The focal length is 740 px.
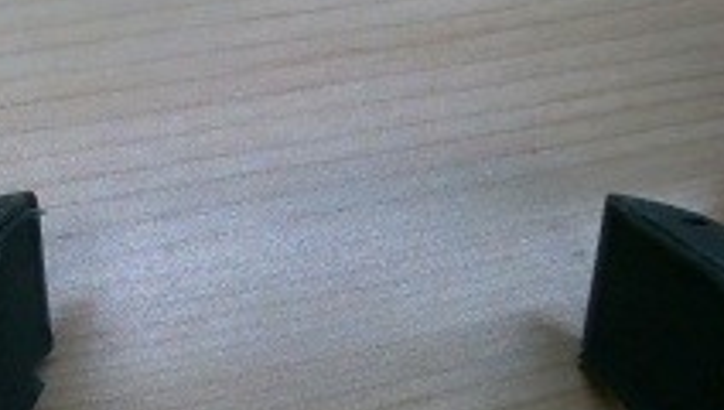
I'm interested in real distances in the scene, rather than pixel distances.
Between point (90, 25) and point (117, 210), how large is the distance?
3.8 cm

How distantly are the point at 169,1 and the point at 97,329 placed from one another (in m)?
0.062

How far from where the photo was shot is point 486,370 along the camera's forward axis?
106 millimetres

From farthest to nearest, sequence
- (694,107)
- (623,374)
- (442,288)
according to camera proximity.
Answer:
(694,107), (442,288), (623,374)

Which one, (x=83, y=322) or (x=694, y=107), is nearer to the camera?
(x=83, y=322)

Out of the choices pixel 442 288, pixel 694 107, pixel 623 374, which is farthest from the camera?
pixel 694 107

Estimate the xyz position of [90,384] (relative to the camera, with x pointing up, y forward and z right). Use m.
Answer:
(-0.024, 0.097, -0.037)

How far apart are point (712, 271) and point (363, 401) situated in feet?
0.152

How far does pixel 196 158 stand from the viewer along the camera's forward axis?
11.6cm

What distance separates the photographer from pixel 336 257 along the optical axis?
111 mm

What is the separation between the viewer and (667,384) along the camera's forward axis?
0.270ft

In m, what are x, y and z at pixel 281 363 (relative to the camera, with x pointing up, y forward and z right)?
(-0.022, 0.102, -0.011)

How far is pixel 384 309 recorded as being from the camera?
0.356ft

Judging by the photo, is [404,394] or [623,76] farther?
[623,76]

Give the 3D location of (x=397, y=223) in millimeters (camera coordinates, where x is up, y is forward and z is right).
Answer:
(-3, 115, 5)

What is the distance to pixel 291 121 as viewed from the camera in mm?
122

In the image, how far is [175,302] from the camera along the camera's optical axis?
0.104 meters

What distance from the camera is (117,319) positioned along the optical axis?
0.102 metres

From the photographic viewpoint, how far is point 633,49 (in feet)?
0.455

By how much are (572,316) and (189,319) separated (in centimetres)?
5.5

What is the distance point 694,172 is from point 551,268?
0.031m

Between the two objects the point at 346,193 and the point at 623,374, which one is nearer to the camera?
the point at 623,374

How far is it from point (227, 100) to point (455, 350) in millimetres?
54
